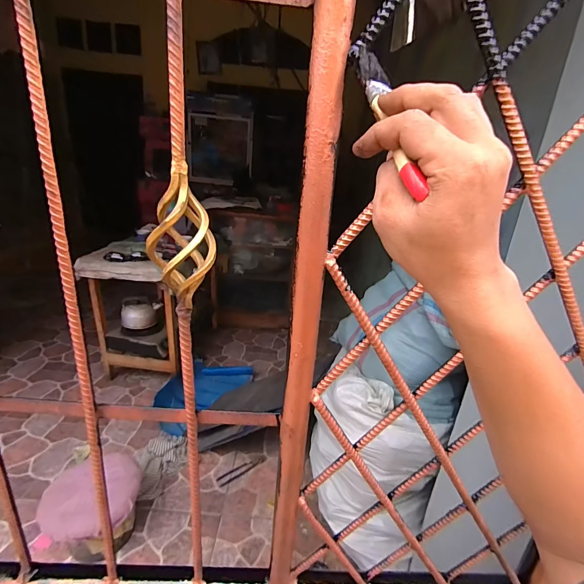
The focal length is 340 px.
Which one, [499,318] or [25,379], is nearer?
[499,318]

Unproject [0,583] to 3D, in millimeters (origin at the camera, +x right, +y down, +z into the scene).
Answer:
(-420, 421, 481)

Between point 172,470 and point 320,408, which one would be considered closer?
point 320,408

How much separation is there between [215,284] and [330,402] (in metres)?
1.699

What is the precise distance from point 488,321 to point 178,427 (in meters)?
1.717

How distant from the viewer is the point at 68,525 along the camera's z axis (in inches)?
43.08

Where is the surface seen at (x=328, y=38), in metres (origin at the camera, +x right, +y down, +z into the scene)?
(0.028, -0.192, 0.260)

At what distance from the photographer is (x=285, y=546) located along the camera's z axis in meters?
0.462

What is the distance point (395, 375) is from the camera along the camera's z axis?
0.363 metres

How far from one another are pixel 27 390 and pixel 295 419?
215.9cm

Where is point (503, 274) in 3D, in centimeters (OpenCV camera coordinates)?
(12.9, -1.0, 20.3)

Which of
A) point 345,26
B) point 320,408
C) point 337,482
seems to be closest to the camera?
point 345,26

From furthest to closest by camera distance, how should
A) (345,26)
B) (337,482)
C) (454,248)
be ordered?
(337,482)
(345,26)
(454,248)

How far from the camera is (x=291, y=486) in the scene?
0.423 meters

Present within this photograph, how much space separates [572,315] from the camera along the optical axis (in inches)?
13.48

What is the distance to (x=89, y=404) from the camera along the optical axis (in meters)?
0.382

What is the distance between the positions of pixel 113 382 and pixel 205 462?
33.33 inches

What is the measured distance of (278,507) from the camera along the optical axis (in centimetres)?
43.3

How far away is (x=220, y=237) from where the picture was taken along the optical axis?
97.14 inches

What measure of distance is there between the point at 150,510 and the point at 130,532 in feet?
0.342

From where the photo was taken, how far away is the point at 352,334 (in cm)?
110.3

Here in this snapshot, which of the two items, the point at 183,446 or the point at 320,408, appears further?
the point at 183,446

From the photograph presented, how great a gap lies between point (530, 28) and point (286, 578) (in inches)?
27.59
